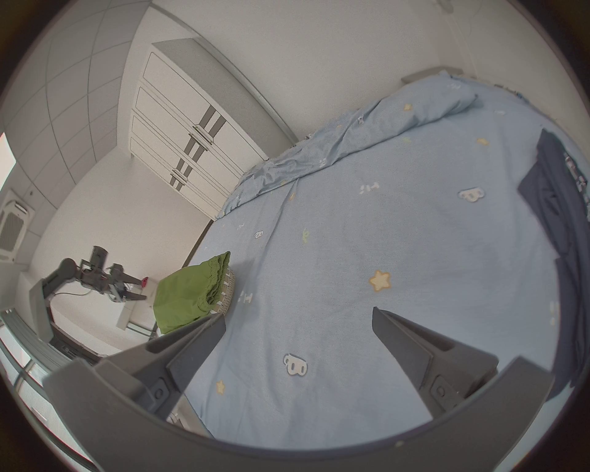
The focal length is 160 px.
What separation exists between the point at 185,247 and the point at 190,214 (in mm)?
585

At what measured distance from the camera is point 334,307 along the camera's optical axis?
255mm

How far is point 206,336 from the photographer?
0.069 meters

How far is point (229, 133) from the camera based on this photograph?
3.691 ft

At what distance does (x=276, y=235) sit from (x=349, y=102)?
1.426 meters

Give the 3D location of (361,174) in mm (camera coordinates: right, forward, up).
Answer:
(194, 417, 178)

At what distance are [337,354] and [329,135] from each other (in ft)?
2.455

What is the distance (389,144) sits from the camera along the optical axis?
42.1 cm

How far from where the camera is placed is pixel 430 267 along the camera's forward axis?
0.190 m

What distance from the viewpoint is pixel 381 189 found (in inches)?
13.40

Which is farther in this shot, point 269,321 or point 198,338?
point 269,321

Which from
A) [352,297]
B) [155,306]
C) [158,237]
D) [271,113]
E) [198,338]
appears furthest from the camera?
[158,237]

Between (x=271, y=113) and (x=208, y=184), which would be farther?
(x=208, y=184)

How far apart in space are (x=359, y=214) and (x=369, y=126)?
1.267 ft

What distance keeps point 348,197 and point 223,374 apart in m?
0.546

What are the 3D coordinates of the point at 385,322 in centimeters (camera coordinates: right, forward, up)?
(4.8, 7.1, -4.5)

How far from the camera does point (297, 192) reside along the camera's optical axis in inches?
23.42

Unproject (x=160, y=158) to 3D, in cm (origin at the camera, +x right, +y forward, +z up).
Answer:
(-163.8, 148.0, 97.3)

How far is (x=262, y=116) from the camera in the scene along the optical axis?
128.6 cm

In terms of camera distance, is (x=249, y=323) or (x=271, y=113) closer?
(x=249, y=323)

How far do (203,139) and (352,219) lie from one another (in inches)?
60.41

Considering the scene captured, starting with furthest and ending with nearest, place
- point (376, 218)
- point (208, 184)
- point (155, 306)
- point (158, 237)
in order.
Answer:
point (158, 237)
point (208, 184)
point (155, 306)
point (376, 218)

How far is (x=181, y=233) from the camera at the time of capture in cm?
229.0
